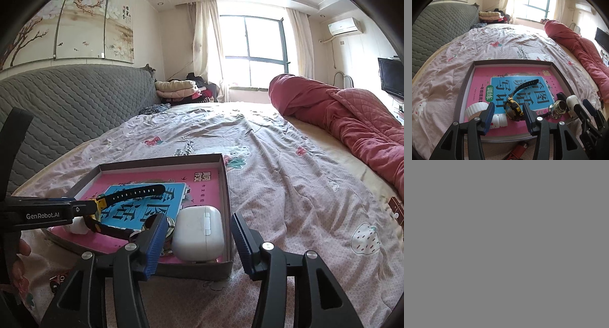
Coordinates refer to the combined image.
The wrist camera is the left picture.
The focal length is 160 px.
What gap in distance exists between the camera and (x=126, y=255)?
0.215 ft

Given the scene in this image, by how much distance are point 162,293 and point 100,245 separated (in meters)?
0.11

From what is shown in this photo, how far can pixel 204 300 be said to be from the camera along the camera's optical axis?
0.11 meters

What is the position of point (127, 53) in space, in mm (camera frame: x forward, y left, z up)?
(1264, 873, 1474)

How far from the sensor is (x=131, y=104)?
1.18m

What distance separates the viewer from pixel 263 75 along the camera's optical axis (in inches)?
107.72

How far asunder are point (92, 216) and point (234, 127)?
564 mm

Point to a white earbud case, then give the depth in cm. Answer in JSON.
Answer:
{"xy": [199, 233], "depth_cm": 12.1}

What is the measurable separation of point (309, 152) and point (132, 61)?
2094 millimetres

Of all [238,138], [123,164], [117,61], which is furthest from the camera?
[117,61]

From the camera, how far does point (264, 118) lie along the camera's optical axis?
0.69m

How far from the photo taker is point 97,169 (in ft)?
1.06

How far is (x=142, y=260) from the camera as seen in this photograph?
70 mm

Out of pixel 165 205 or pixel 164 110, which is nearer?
pixel 165 205

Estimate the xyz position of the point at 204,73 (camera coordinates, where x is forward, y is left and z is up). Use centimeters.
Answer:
(221.5, -6.3, 176.4)

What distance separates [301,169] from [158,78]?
2.63m

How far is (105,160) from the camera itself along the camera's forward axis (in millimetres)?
428

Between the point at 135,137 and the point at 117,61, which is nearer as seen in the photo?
the point at 135,137
